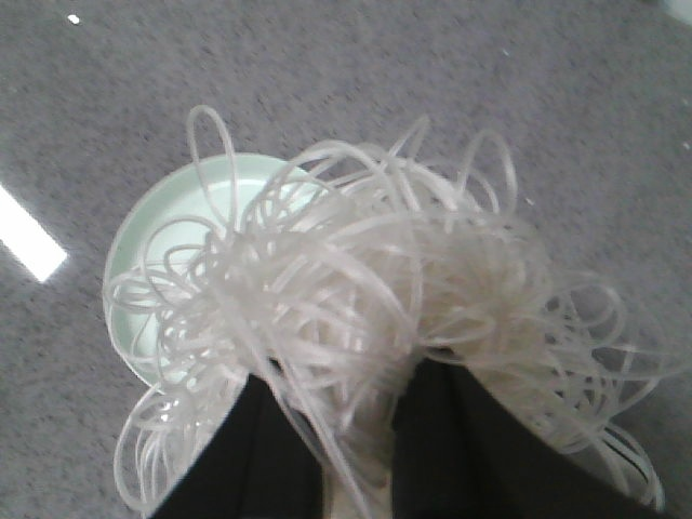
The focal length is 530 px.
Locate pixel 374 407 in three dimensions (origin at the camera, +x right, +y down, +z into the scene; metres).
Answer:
(0.006, 0.030, 0.099)

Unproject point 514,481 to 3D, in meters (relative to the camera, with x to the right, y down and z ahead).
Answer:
(0.022, 0.030, 0.068)

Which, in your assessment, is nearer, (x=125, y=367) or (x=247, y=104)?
(x=125, y=367)

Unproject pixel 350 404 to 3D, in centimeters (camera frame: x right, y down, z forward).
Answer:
(0.2, 2.8, 9.6)

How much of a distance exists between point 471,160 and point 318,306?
0.33 meters

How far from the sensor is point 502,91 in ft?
1.40

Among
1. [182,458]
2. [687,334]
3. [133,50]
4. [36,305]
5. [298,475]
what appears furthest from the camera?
[133,50]

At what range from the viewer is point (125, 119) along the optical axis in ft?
1.53

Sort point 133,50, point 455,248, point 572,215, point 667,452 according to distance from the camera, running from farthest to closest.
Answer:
point 133,50 → point 572,215 → point 667,452 → point 455,248

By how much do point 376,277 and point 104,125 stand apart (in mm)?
434

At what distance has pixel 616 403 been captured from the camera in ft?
1.07

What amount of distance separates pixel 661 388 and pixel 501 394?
10.74 inches

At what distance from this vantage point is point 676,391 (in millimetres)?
328

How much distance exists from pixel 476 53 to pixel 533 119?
0.253ft

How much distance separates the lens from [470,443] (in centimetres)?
7.9

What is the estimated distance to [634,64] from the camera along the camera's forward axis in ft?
1.37

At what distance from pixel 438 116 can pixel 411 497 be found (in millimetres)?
376

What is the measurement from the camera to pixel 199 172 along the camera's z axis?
0.41 metres

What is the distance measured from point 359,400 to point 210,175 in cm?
34.8

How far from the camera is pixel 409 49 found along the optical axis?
45.2 cm

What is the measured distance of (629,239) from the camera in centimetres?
36.8

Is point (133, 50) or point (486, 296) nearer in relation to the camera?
point (486, 296)

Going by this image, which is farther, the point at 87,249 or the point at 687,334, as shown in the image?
the point at 87,249
